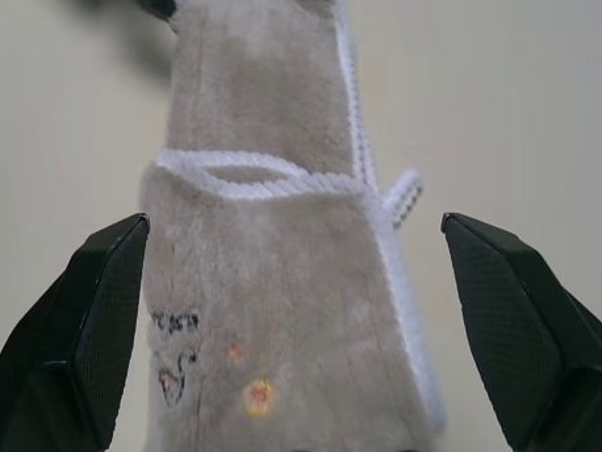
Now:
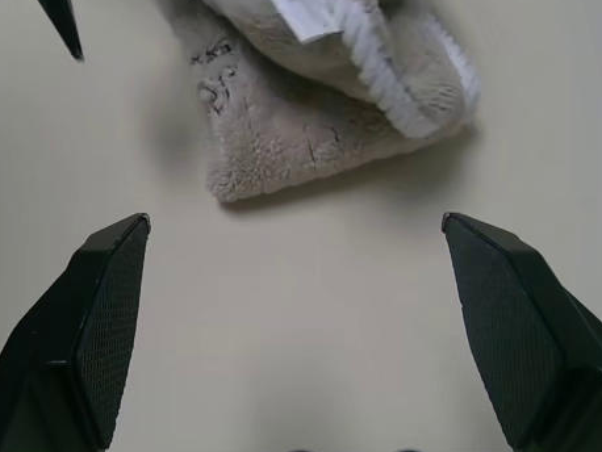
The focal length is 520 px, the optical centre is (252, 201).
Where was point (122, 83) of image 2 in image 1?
[98, 102]
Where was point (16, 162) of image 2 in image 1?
out of view
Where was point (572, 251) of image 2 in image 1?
hidden
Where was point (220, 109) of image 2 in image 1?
moved
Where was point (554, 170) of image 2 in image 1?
hidden
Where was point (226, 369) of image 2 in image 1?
[142, 411]
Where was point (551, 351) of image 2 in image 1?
on the gripper
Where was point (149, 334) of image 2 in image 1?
hidden
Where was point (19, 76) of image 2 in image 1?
out of view
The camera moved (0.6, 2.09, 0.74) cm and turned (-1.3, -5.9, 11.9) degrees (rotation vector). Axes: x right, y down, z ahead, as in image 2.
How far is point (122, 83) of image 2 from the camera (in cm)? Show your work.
In image 1: (98, 102)
Lens distortion: small
Corrected for the turn = (98, 102) rotated by (1.3, 5.9, -11.9) degrees = (136, 120)
Shift in y = 120 - 83 = 37 px
Pixels from centre = 120 - 201 = -81 px
Depth = (focal length × move down - pixels from centre × move ahead) / shift = (520 × 2.09 - (-81) × 0.74) / 37 = (1086.8 - (-59.94)) / 37 = 1146.74 / 37 = 31.0 cm
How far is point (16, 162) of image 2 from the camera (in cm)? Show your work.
In image 1: out of view, so can't triangulate
Depth by eye ≈ 28.5 cm
